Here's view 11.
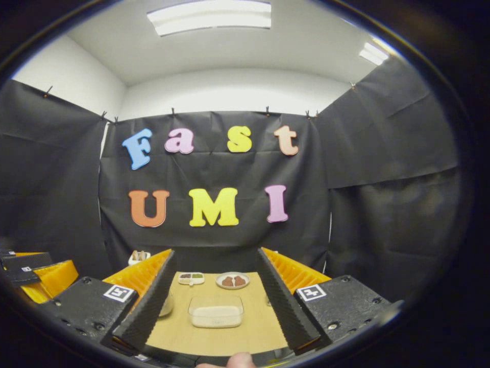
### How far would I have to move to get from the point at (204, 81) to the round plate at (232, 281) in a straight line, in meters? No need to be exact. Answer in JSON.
{"result_m": 2.36}

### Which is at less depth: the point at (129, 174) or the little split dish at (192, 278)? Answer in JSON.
{"result": "little split dish at (192, 278)"}

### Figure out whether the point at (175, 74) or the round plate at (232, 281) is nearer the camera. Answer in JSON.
{"result": "round plate at (232, 281)"}

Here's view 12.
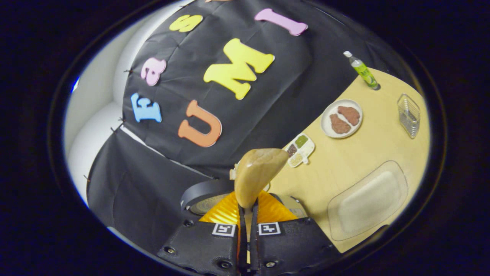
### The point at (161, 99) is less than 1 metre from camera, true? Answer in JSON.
{"result": true}

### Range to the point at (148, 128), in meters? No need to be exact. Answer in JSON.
{"result_m": 0.77}

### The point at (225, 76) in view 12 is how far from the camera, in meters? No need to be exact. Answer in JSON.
{"result_m": 0.59}

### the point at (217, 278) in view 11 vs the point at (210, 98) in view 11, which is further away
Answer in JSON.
{"result": "point at (210, 98) in view 11"}

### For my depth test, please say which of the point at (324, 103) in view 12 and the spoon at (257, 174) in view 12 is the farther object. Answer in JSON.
{"result": "point at (324, 103) in view 12"}

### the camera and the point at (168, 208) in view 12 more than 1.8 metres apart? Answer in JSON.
{"result": false}

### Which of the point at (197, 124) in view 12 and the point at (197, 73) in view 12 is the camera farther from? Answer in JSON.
{"result": "point at (197, 124) in view 12"}

